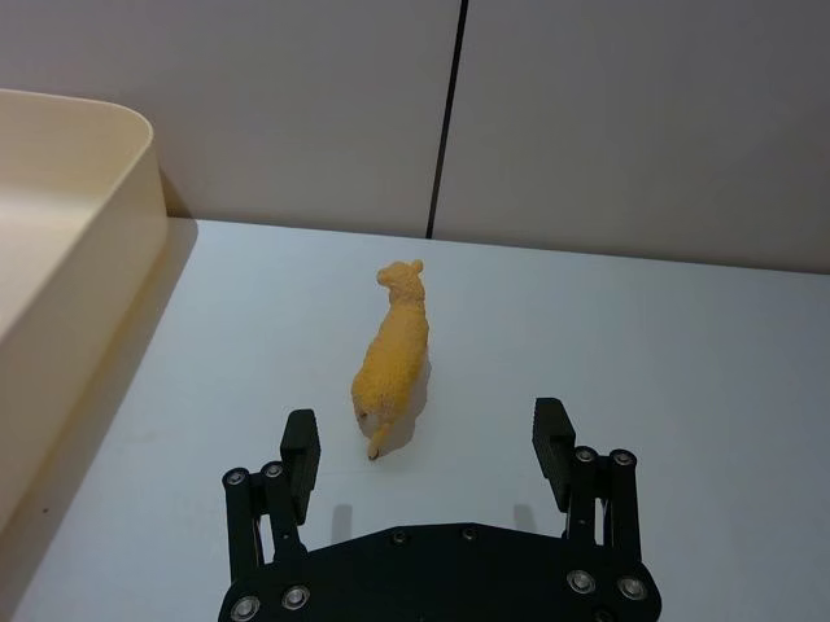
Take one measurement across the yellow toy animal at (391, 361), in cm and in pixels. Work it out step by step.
Actual size ≈ 10.8 cm
Edge pixels: (370, 459), (415, 259)
Size in the image = √((415 - 370)² + (459 - 259)²) = 205 px
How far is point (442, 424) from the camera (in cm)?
28.7
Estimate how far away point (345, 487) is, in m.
0.255
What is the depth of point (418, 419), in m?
0.288
